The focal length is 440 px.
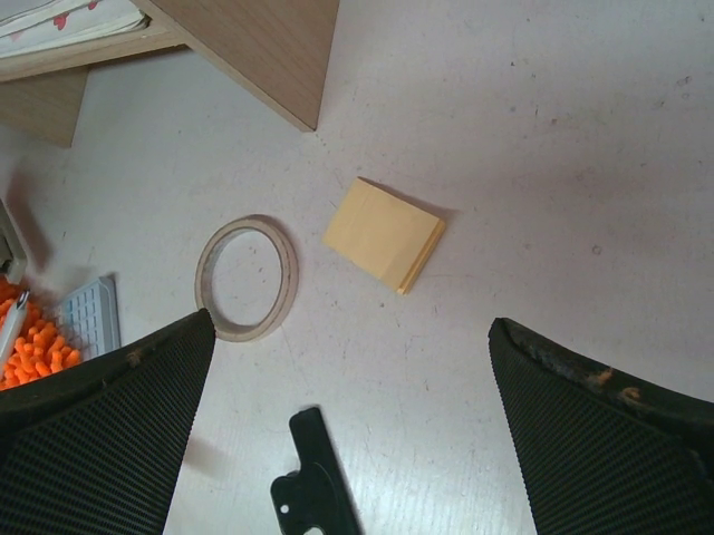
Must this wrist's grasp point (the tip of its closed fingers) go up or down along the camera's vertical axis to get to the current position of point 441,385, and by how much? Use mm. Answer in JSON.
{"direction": "down", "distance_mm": 48}

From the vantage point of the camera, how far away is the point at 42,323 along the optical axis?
40.3 cm

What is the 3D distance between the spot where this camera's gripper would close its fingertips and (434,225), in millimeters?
130

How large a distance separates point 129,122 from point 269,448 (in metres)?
0.34

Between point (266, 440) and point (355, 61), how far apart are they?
278 mm

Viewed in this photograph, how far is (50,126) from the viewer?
46.2 centimetres

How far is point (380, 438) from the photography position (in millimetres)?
269

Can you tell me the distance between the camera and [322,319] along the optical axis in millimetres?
300

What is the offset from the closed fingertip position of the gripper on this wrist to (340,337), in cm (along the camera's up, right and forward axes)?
(-2.5, -0.8, 14.2)

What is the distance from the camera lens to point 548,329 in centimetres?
23.6

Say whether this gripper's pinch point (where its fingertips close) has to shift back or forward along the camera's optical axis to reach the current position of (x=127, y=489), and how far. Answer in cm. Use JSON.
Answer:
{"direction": "back", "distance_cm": 5.4}

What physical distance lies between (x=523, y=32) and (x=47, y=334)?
1.448ft

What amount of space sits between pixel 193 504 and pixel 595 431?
1.071 feet

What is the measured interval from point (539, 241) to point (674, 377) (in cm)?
9.1

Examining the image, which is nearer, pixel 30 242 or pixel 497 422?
pixel 497 422

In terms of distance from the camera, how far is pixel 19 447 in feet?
0.21

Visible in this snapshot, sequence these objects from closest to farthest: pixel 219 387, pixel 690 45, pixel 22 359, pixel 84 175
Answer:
pixel 690 45 < pixel 219 387 < pixel 22 359 < pixel 84 175

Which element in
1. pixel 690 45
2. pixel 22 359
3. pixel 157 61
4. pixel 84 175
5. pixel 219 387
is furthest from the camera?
pixel 84 175

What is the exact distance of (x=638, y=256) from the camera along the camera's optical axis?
0.728 ft

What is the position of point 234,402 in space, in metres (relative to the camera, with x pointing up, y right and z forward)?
(-0.096, -0.089, 0.323)

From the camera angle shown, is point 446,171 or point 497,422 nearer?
point 497,422

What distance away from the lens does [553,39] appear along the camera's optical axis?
258 mm

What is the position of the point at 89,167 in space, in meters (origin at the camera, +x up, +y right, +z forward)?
(0.109, -0.277, 0.457)

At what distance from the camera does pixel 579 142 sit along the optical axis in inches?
9.57

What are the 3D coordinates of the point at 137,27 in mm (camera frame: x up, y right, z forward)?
(131, -117, 234)

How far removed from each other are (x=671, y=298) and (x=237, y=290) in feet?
0.90
